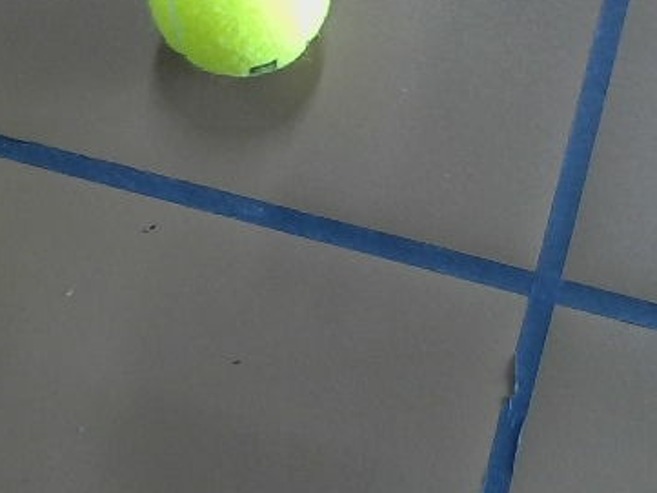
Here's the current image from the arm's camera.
How far is point (630, 406) from point (304, 128)? Reply in plain English. -> Taking depth into account, point (630, 406) and point (304, 128) are 0.167m apart.
Camera-to-point (28, 33) range? Reply in plain English. -> The distance from the camera to point (28, 33) is 0.358m.
How far does point (506, 150) lie from the point of view of this shot? Reply in plain English. -> The distance between the camera and point (506, 150) comes out to 0.334m.
Camera distance of point (630, 406)? Reply in plain English. -> From where the picture was taken, point (630, 406) is about 0.321m away.
